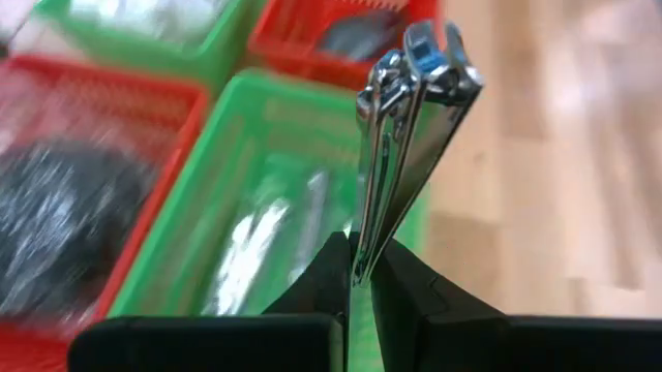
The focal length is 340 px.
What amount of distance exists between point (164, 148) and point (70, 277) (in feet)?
0.304

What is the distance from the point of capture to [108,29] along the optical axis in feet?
0.665

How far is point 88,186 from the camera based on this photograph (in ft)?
0.570

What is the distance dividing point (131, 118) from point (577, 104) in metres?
0.338

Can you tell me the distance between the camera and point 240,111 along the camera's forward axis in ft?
0.629

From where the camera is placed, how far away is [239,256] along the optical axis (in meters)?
0.189

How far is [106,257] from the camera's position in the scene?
6.71 inches

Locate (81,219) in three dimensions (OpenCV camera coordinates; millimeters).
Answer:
(-127, 15, 167)

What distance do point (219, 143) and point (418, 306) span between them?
0.146m

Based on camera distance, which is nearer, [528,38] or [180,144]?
[180,144]

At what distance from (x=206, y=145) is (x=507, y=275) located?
191 millimetres

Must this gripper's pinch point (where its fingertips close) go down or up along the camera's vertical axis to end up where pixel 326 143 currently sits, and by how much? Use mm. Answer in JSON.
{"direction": "up", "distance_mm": 48}

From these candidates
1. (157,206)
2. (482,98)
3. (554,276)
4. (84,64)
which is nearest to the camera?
(157,206)

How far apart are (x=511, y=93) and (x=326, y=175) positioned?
0.586 ft

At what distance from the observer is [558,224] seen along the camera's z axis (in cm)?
22.6

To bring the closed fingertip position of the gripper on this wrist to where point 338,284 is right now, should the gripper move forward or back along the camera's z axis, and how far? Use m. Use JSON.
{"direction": "back", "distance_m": 0.040}

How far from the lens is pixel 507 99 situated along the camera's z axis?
0.902 ft

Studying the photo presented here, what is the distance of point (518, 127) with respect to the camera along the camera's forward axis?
0.861 feet

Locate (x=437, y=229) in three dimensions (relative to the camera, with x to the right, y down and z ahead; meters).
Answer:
(0.067, 0.026, 0.218)

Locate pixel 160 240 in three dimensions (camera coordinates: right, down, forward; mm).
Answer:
(-75, 22, 145)

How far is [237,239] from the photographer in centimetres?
19.4

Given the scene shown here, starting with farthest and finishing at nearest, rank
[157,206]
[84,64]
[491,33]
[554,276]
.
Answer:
[491,33]
[554,276]
[84,64]
[157,206]

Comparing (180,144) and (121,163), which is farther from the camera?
(121,163)

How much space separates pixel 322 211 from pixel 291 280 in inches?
1.81

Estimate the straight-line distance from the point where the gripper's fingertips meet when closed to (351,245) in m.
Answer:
0.017

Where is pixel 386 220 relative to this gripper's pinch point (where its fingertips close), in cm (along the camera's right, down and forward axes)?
(0.3, -1.1, -2.8)
